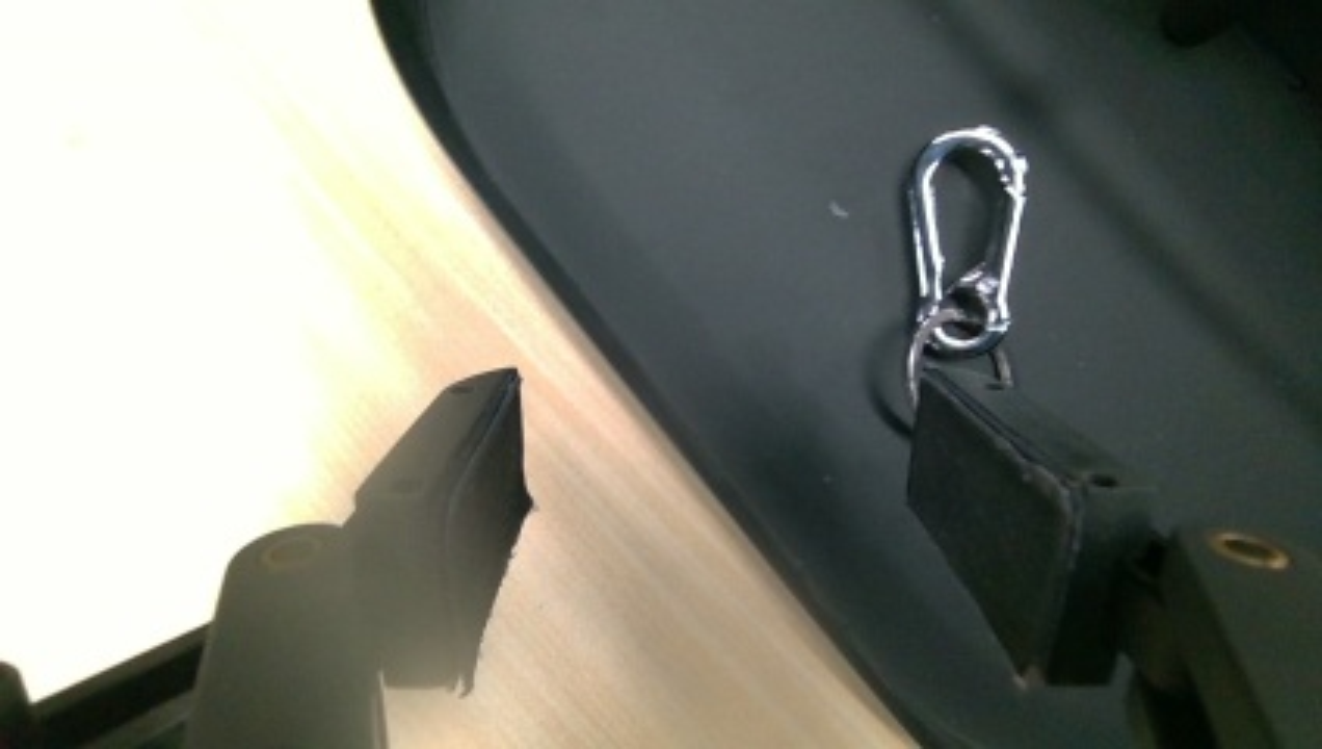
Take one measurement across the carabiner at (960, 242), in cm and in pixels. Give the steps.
Actual size ≈ 5.0 cm
Edges: (947, 352), (975, 129)
Size in pixels = √((975 - 947)² + (352 - 129)²) = 225 px
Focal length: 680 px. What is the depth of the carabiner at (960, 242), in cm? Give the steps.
Distance = focal length · actual size / size in pixels = 680 · 5.0 / 225 = 15.1 cm
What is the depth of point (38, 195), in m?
0.161
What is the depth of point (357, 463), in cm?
15.8
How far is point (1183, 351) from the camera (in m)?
0.148
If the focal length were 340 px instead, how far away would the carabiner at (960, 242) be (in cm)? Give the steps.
Distance = focal length · actual size / size in pixels = 340 · 5.0 / 225 = 7.6 cm
